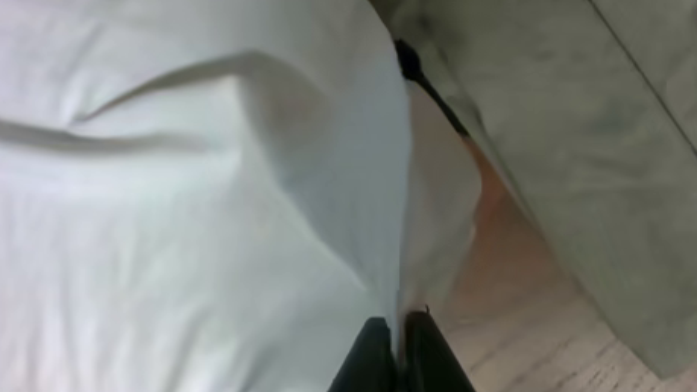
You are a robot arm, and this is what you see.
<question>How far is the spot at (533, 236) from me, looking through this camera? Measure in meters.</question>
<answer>Close to 0.256 meters.</answer>
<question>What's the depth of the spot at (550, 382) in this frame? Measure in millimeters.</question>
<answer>It's roughly 261 millimeters from the lens.</answer>
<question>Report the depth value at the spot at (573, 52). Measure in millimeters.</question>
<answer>Roughly 216 millimeters.</answer>
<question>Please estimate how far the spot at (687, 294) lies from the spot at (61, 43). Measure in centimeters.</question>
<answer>About 35.2 centimeters, straight-line.</answer>
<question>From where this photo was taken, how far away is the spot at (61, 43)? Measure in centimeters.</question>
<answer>It's about 28.5 centimeters away.</answer>
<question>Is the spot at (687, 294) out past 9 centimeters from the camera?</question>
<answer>yes</answer>
